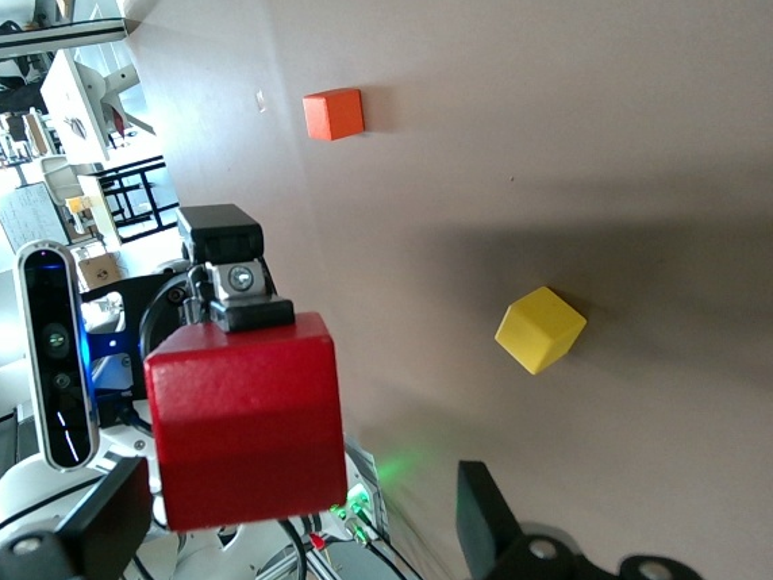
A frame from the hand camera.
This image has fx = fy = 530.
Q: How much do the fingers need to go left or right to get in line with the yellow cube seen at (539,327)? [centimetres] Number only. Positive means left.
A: -17.3
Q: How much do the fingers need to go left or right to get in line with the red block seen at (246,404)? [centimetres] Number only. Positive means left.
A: 1.5
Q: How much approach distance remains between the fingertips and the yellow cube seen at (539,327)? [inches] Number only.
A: 10.3
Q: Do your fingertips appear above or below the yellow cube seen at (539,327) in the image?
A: below
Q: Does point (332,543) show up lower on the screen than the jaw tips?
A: yes
